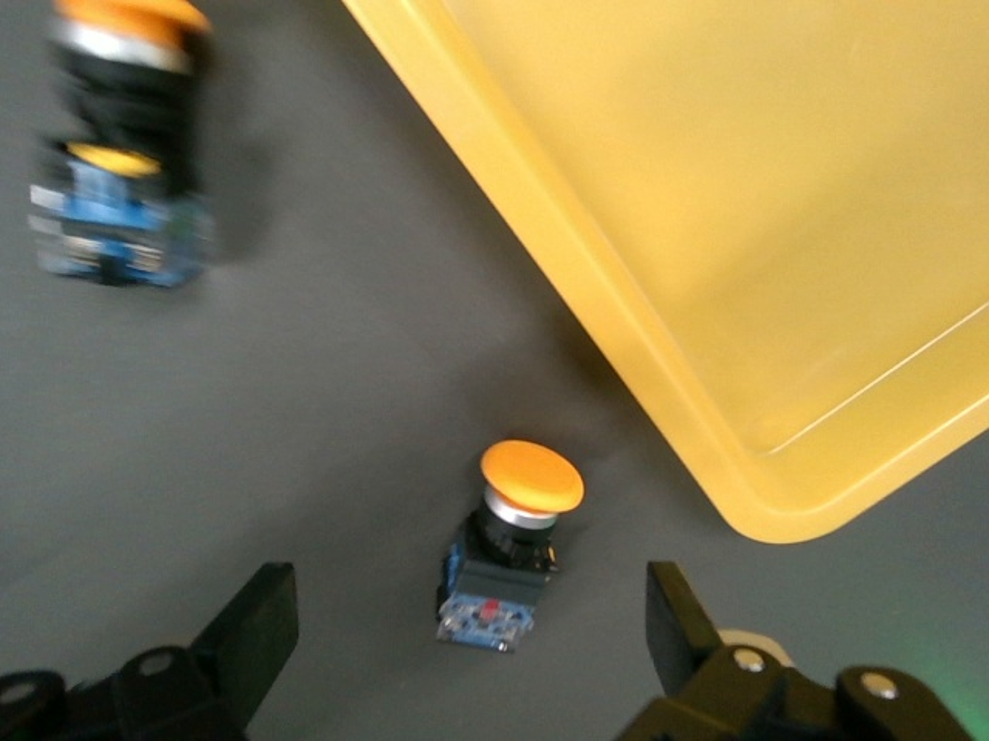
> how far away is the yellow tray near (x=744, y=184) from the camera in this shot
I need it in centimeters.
20.9 cm
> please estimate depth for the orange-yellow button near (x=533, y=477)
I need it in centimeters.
20.7 cm
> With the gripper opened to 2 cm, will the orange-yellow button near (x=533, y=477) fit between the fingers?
No
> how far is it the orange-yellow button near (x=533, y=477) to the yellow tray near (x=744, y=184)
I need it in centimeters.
12.7 cm
